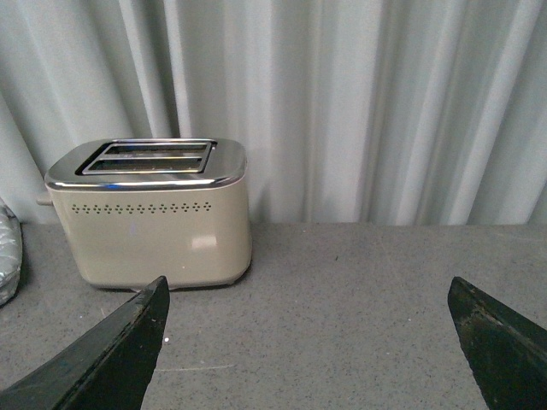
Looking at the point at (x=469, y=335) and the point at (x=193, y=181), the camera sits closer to the point at (x=469, y=335).
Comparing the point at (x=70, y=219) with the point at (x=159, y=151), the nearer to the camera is the point at (x=70, y=219).
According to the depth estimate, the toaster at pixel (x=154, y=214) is 41.9 cm from the camera.
